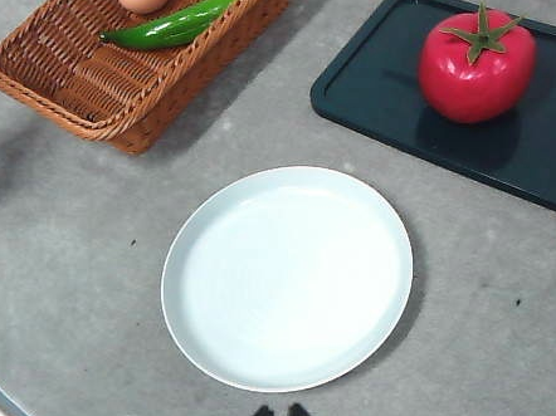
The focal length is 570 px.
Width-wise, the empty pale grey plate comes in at 18.6 cm.
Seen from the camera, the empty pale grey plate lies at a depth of 42.2 cm.
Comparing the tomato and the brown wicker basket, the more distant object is the brown wicker basket.
